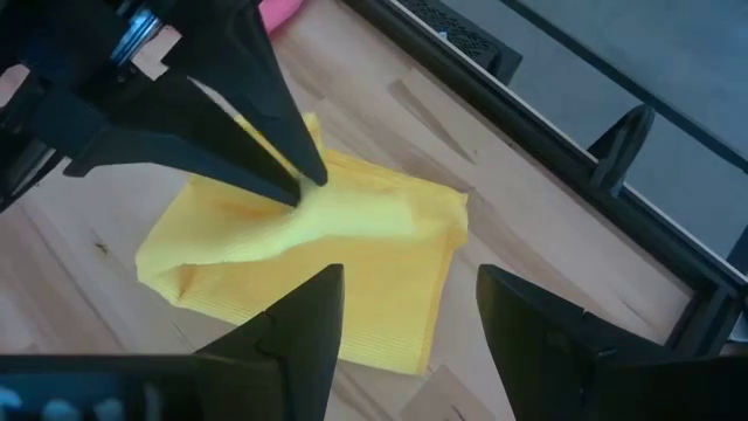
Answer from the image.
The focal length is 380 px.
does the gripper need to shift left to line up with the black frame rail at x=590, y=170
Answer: nope
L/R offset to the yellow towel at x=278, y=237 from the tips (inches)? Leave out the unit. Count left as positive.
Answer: +2.1
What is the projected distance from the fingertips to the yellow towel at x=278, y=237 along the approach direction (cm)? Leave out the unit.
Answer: 5.8
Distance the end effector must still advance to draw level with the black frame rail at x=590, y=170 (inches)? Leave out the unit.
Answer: 8.0
